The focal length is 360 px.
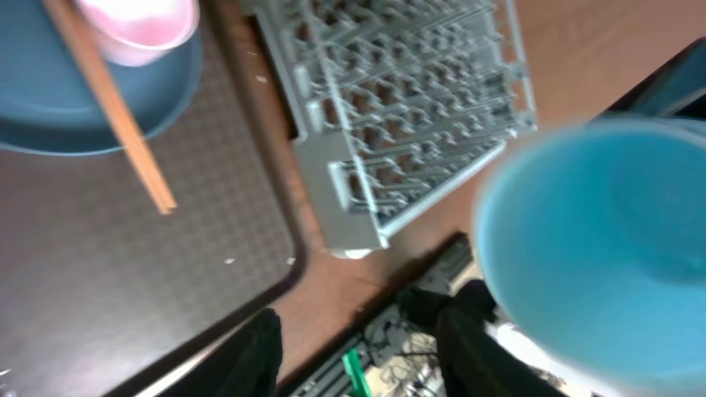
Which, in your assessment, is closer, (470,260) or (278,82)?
(278,82)

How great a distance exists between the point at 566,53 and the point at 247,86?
69.0cm

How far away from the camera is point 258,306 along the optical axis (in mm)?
405

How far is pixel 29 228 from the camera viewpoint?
279 mm

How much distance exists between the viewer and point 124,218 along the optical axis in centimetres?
32.2

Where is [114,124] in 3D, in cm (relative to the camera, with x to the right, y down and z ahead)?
(-18.8, -5.9, 27.6)

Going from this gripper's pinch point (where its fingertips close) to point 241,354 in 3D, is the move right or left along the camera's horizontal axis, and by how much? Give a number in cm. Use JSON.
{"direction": "left", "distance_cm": 2.2}

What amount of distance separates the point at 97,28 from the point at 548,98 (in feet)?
2.736

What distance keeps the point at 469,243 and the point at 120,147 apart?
579 millimetres

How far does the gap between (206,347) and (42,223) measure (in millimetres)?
183

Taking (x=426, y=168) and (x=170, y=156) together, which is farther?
(x=426, y=168)

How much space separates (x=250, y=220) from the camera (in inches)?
15.91

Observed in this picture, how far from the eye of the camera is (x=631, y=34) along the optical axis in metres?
0.673

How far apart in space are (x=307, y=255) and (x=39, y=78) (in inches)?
11.79

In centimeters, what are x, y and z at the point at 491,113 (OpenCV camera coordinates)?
(26.3, -16.8, 69.4)

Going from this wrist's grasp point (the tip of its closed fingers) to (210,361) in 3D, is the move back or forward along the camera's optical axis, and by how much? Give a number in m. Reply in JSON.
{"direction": "back", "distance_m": 0.028}

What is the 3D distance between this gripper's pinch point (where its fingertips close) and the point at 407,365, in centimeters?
50.5

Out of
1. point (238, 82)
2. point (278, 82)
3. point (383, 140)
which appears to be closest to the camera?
point (238, 82)

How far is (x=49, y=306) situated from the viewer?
285 mm

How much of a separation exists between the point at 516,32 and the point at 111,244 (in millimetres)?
705

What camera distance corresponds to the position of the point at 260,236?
1.348 ft

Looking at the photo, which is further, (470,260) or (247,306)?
(470,260)

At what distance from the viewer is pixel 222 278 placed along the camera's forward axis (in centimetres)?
38.0

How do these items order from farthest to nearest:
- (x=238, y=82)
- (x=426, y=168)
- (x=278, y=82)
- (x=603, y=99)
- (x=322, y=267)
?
(x=603, y=99), (x=426, y=168), (x=322, y=267), (x=278, y=82), (x=238, y=82)

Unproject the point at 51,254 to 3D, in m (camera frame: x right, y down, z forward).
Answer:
(-0.247, 0.045, 0.287)

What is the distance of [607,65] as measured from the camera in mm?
713

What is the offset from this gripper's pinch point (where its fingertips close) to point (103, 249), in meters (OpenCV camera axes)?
(-0.220, 0.010, 0.215)
